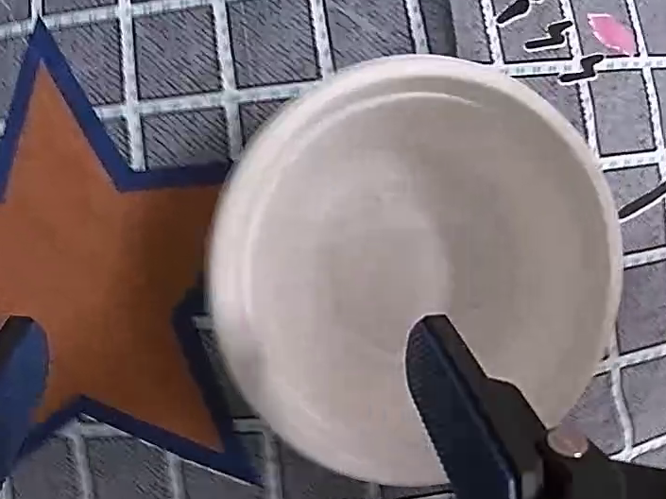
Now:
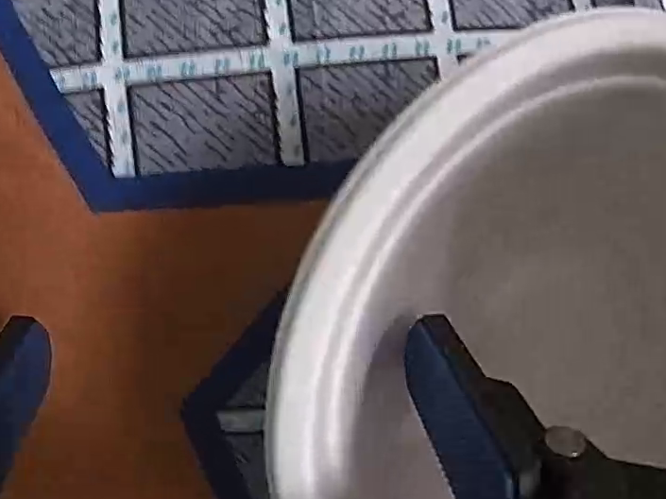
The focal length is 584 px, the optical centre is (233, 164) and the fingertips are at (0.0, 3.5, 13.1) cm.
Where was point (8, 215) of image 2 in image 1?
[66, 197]
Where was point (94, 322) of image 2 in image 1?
[117, 264]
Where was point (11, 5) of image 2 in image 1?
[69, 68]
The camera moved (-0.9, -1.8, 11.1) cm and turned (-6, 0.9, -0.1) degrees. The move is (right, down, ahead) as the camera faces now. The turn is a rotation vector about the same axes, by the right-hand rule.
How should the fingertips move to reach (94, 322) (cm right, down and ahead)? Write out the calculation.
Match in image 1: (117, 264)
Lens distortion: small
With the camera's turn undone = (117, 264) rotated by (6, -0.9, 0.1) degrees = (109, 202)
Shift in y = 202 - 322 = -120 px
Pixels from centre = 202 - 164 = 38 px
Depth = (focal length × move down - pixels from centre × move ahead) / shift = (584 × (-1.8) - 38 × 11.1) / (-120) = (-1051.2 - 421.8) / (-120) = -1473 / (-120) = 12.3 cm
Right of the camera ≈ -3.0 cm
Down from the camera ≈ 3.5 cm
Offset = (right, down, depth) - fingertips = (-3.0, 3.5, 12.3) - (0.0, 3.5, 13.1) = (-3.0, 0.0, -0.8) cm
Between the fingers? maybe
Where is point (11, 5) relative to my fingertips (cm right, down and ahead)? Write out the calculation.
Match in image 1: (69, 68)
Lens distortion: too large to triangulate
Depth ≈ 12.3 cm
Right of the camera ≈ -5.1 cm
Down from the camera ≈ -3.6 cm
Offset = (right, down, depth) - fingertips = (-5.1, -3.6, 12.3) - (0.0, 3.5, 13.1) = (-5.1, -7.1, -0.8) cm
Between the fingers? no
